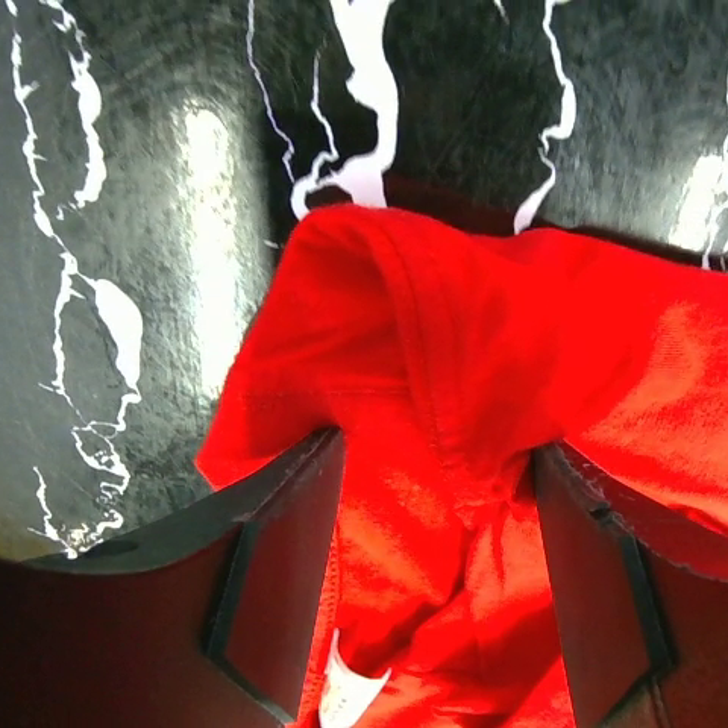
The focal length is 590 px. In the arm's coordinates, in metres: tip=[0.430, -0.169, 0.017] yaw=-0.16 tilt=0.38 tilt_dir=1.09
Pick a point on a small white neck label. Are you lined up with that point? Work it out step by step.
Small white neck label: pixel (351, 693)
Going straight down, the gripper lands at: (434, 446)
Gap right in the image ≈ -0.026 m
Gap up in the image ≈ -0.074 m
Image right, in the arm's axes = (cos(yaw), sin(yaw)) = (cos(-0.16), sin(-0.16)) = (0.987, -0.159)
Image up, in the arm's axes = (-sin(yaw), cos(yaw)) = (0.159, 0.987)
Move = gap right · image right + gap up · image up = -0.026 · (0.987, -0.159) + (-0.074) · (0.159, 0.987) = (-0.037, -0.069) m
New position = tip + move = (0.430, -0.169) + (-0.037, -0.069) = (0.393, -0.238) m
Distance to move = √((-0.037)² + (-0.069)²) = 0.078 m
Lined up (within 0.02 m)? 0.078 ≥ 0.02, so no
